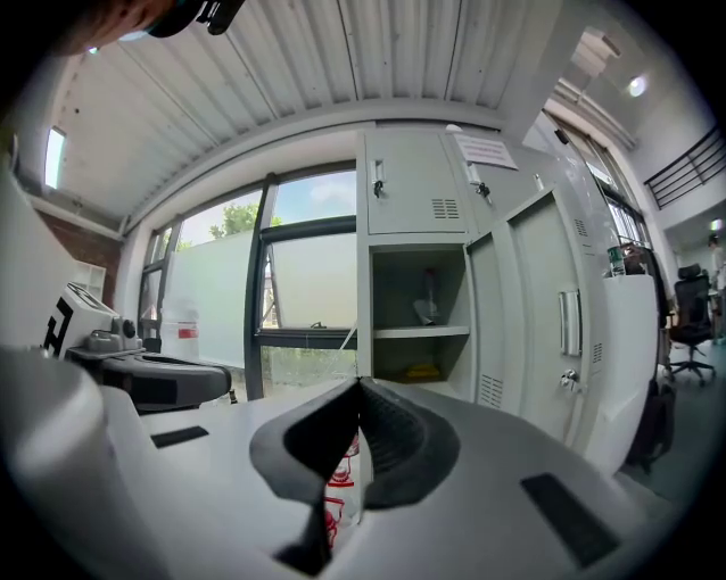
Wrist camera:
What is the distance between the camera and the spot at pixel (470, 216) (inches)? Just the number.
15.6
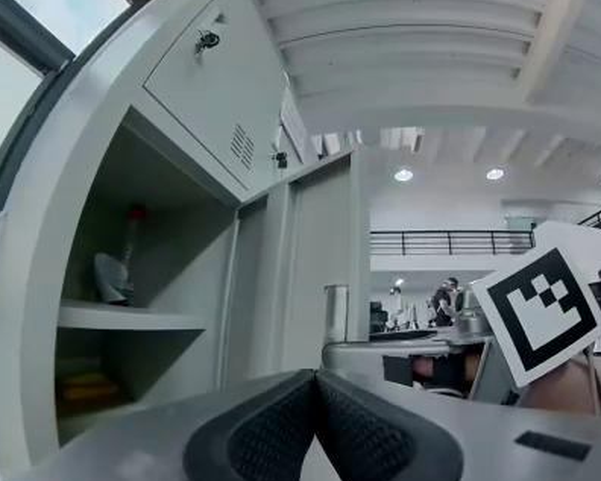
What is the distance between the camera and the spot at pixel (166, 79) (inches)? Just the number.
9.1
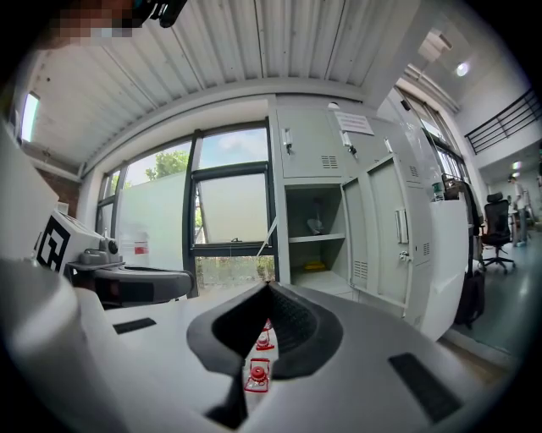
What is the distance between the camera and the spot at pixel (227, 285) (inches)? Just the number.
50.8
